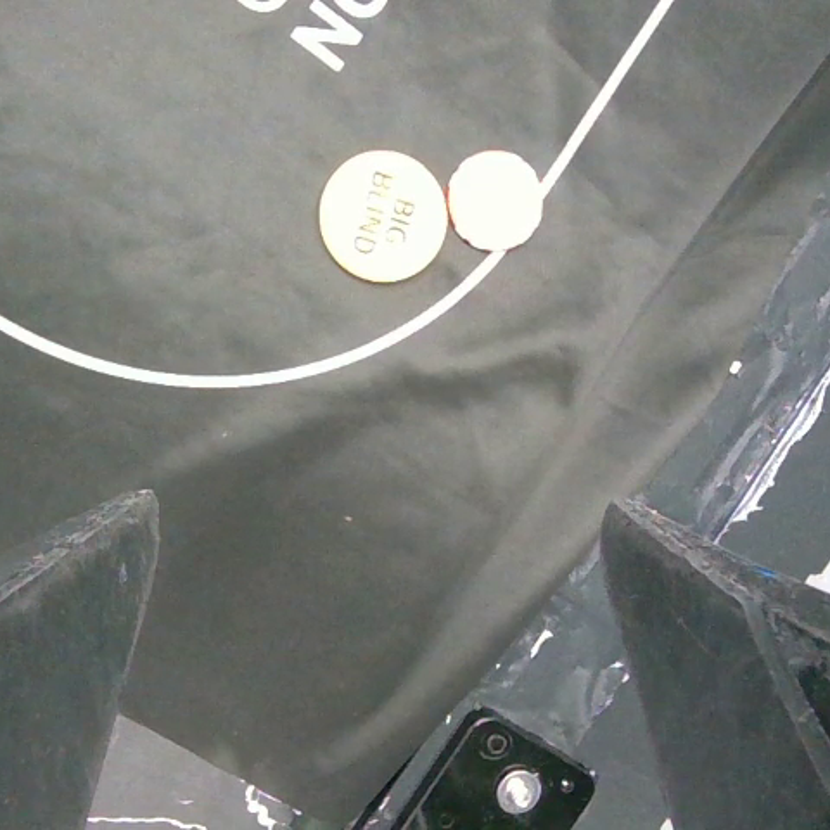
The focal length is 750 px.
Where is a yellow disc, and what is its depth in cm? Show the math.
Position in the image: (383, 203)
Edges: (337, 171), (430, 264)
Span in pixels = √((430 − 337)² + (264 − 171)²) = 132 px
Physical span ≈ 5.1 cm
Distance from the camera = focal length × physical span / span in pixels = 750 × 5.1 / 132 = 29.0 cm
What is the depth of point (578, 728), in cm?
33.7
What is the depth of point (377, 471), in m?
0.31
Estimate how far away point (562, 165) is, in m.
0.31
